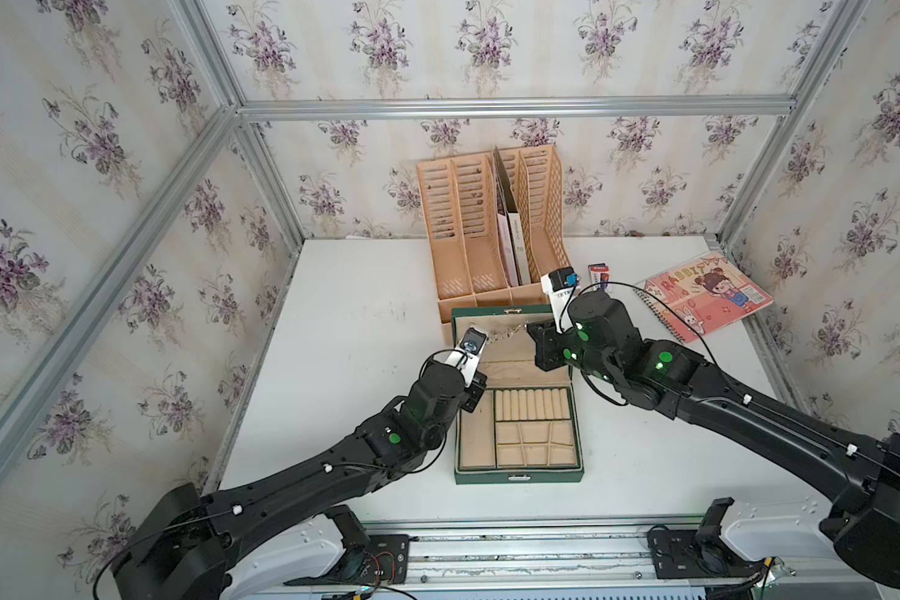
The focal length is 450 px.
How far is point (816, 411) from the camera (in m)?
0.954
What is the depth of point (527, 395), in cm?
88.1
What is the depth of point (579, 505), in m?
0.823
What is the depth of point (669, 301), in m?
1.095
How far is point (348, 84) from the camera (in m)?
0.952
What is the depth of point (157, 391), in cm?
75.7
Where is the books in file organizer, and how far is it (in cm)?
(514, 224), 86.8 cm
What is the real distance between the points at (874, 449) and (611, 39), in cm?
80.3
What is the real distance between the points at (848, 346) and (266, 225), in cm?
131.0
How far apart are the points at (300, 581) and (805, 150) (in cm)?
127.8
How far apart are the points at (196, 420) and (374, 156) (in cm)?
67.1
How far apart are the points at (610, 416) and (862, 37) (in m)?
0.853
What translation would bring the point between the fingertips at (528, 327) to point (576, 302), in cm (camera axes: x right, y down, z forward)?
5.0, -5.2, -17.4
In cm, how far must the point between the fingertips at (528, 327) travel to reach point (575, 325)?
19.8
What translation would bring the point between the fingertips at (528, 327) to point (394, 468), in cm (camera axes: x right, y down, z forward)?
-18.2, 15.9, -18.3
